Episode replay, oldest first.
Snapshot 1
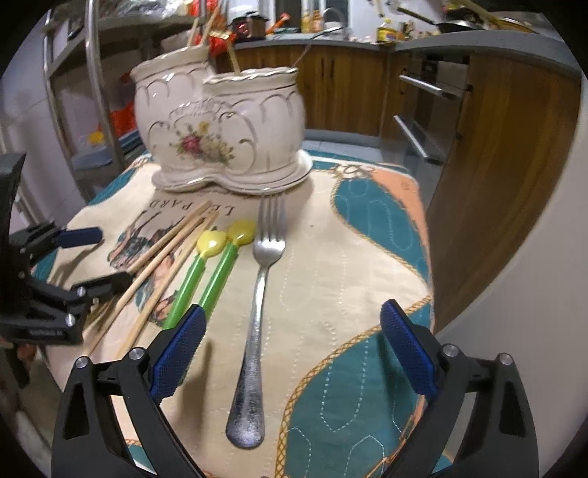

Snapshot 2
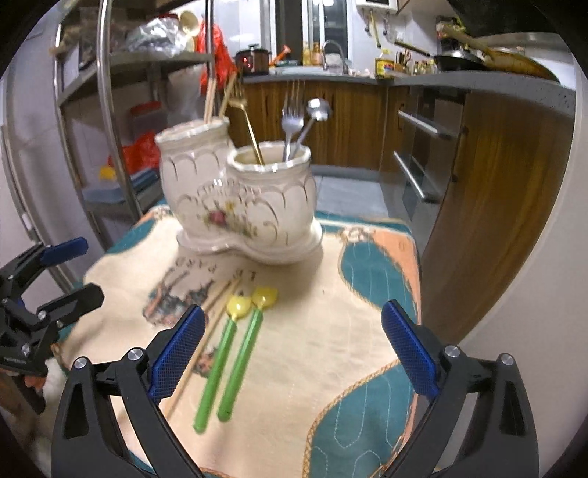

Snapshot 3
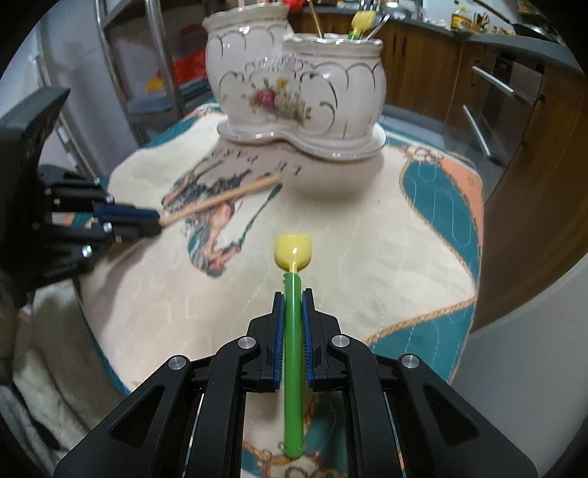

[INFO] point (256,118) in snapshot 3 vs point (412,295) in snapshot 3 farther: point (256,118) in snapshot 3
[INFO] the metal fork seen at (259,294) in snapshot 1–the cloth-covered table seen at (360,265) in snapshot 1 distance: 0.074 m
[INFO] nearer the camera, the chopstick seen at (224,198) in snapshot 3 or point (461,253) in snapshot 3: point (461,253) in snapshot 3
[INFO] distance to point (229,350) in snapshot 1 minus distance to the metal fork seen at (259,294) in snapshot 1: -0.027 m
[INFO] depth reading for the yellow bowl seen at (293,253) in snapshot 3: 0.147 m
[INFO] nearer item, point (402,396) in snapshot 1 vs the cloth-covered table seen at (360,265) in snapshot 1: point (402,396) in snapshot 1
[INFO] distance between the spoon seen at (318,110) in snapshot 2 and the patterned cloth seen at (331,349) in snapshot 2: 0.232 m
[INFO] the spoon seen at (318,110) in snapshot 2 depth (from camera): 0.209 m
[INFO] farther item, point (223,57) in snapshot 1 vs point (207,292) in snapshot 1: point (223,57) in snapshot 1
